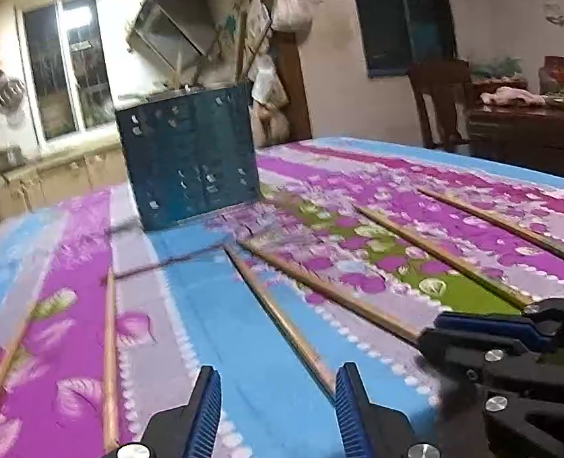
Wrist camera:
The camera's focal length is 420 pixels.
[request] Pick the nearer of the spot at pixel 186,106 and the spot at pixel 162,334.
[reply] The spot at pixel 162,334 is closer to the camera.
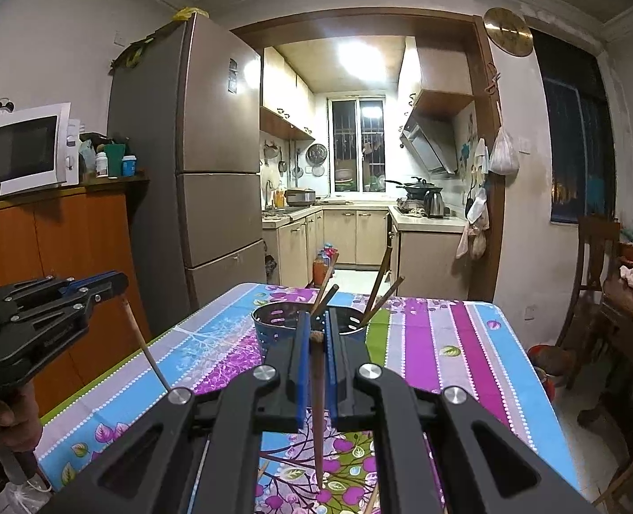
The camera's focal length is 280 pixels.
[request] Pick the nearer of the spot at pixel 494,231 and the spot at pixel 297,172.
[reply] The spot at pixel 494,231 is closer to the camera.
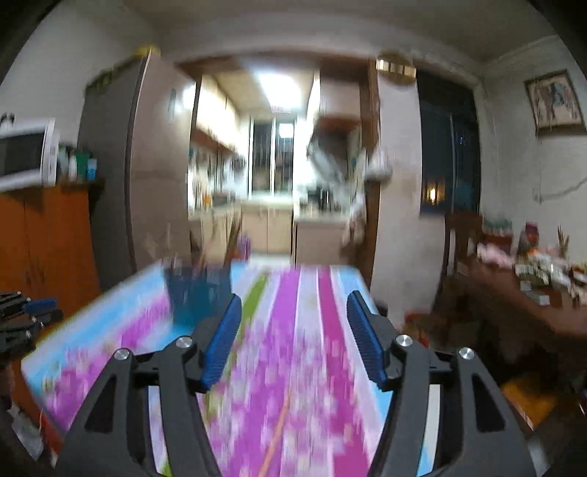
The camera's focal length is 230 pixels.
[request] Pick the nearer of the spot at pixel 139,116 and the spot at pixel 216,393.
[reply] The spot at pixel 216,393 is closer to the camera.
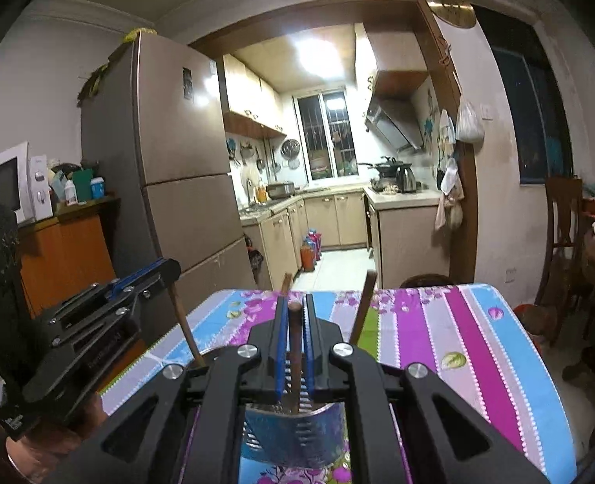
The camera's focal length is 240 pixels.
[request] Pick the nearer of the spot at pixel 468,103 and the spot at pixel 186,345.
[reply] The spot at pixel 186,345 is closer to the camera.
